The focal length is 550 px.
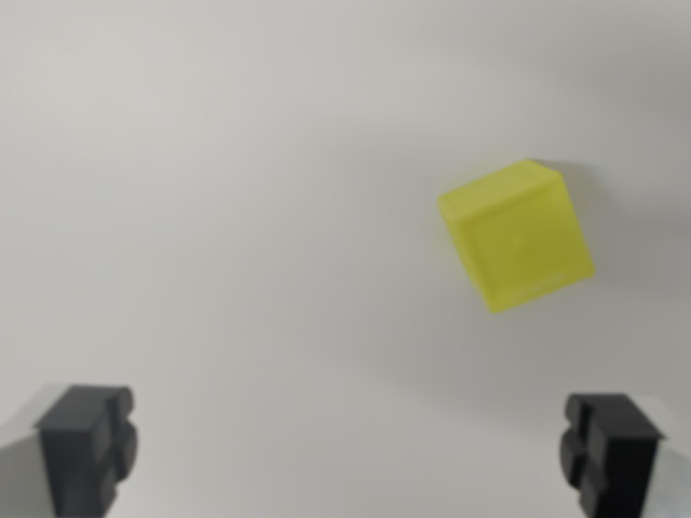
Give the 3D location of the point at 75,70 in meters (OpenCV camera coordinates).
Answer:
(-0.150, -0.102, 0.296)

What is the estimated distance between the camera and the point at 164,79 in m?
0.296

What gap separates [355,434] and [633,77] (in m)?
0.263

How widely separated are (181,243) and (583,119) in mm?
235

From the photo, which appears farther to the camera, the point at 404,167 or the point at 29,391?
the point at 29,391

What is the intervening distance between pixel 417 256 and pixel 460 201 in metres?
0.049

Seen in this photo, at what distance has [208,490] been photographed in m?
0.370

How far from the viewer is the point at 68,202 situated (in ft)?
1.037

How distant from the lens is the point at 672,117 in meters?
0.293

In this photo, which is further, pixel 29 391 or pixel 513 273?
pixel 29 391

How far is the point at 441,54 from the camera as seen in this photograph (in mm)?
288

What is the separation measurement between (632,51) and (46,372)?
0.386 metres

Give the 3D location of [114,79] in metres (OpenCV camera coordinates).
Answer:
(-0.129, -0.098, 0.297)

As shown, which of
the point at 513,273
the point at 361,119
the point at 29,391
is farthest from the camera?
the point at 29,391

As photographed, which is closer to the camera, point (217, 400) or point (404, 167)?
point (404, 167)

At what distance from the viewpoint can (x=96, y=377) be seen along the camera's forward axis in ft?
1.139

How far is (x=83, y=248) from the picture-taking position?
1.062ft

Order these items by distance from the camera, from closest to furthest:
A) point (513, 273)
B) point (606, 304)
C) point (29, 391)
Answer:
point (513, 273) < point (606, 304) < point (29, 391)

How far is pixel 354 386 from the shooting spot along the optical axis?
346mm

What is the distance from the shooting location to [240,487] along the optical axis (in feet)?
1.211

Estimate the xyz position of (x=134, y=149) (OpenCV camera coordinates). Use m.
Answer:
(-0.123, -0.062, 0.307)

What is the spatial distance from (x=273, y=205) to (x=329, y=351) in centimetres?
9.7

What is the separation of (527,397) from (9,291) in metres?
0.324
